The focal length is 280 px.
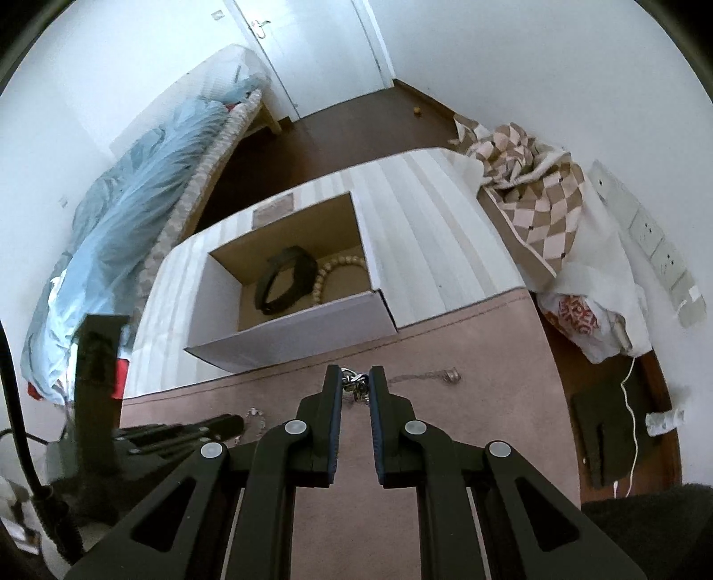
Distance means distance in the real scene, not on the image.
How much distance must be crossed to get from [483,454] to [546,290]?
0.619m

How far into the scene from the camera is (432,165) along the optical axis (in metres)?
0.338

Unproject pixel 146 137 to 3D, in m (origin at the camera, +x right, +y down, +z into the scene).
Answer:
(-1.432, -1.141, 1.215)

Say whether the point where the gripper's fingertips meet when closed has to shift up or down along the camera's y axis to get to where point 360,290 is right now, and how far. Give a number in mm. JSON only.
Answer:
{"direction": "up", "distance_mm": 49}

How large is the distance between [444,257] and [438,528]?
0.806 ft

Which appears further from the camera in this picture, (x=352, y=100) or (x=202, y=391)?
(x=352, y=100)

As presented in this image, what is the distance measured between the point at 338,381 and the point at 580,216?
26.26 inches

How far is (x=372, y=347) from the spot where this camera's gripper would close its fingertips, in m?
0.105

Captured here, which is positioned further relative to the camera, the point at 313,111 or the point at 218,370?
the point at 313,111

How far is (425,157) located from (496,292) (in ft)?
0.795

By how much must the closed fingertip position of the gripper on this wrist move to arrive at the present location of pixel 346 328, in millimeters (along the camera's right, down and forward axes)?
(-7, -17, 81)

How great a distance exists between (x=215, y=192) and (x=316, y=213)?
73.03 inches

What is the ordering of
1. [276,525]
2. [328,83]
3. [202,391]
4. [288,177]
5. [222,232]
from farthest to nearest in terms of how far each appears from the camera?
[328,83] > [288,177] > [222,232] > [202,391] > [276,525]

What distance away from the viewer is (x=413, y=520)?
15.0 cm

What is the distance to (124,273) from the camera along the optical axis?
16.39 inches

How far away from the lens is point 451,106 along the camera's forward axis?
1117mm

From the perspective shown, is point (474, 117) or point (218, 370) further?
point (474, 117)

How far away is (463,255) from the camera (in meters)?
0.250

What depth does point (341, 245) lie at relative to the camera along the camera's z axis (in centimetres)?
29.3

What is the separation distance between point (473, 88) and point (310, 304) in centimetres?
116.6

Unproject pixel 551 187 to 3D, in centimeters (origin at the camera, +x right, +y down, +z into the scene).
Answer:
(47.2, -27.8, 49.1)

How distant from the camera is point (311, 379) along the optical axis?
23.6 cm

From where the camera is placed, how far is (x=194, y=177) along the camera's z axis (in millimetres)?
722

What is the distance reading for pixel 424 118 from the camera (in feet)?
4.294

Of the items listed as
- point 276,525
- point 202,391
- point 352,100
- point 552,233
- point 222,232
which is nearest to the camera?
point 276,525

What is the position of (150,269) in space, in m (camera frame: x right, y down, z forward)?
(-0.482, -0.080, 0.516)

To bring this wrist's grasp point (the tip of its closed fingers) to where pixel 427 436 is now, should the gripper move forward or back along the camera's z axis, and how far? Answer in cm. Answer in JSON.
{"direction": "back", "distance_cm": 6.1}
